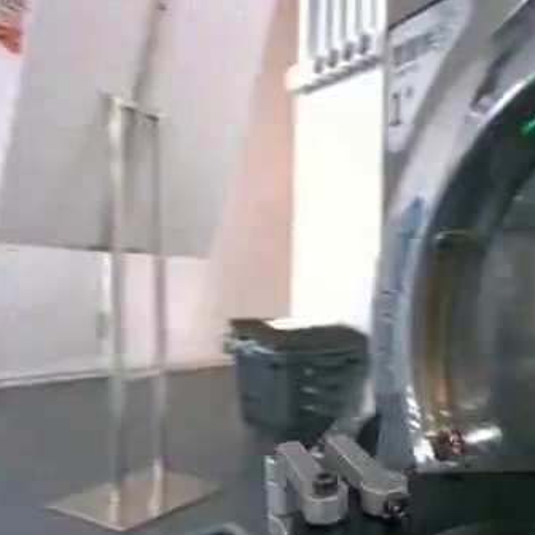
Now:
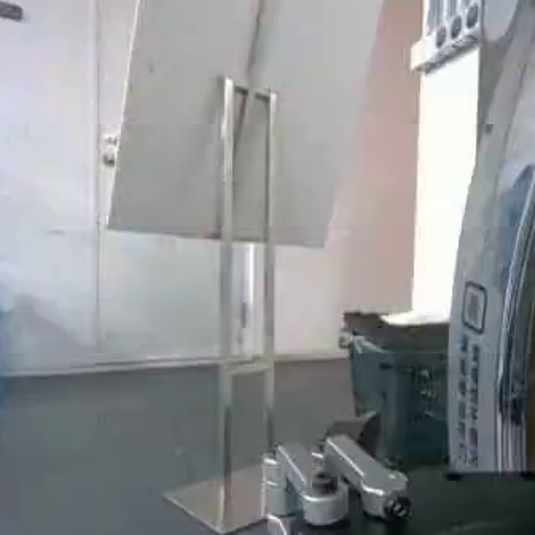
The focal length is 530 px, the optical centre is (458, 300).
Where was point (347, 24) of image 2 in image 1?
[233, 53]
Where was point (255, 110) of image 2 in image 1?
[144, 130]
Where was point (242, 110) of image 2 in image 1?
[130, 129]
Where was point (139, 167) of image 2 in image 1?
[22, 182]
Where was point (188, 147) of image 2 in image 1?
[75, 163]
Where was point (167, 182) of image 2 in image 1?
[53, 196]
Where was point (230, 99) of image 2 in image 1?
[117, 117]
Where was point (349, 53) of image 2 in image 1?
[235, 79]
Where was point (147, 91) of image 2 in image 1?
[32, 108]
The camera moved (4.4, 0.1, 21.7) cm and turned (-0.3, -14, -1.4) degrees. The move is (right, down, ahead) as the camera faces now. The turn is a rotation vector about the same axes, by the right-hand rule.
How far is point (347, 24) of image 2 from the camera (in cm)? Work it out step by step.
In image 1: (233, 53)
Lens distortion: small
Without the rotation = (233, 53) rotated by (0.3, 14, 1.4) degrees = (379, 63)
Shift in y = 63 - 24 = 39 px
Pixels from centre = 63 - 300 = -237 px
Depth = (focal length * move down - pixels from centre * move ahead) / shift = (530 * 0.1 - (-237) * 21.7) / 39 = (53 - (-5142.9)) / 39 = 5195.9 / 39 = 133.2 cm
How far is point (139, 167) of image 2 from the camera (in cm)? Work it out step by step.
In image 1: (22, 182)
Lens distortion: too large to triangulate
Depth by eye ~ 115.7 cm
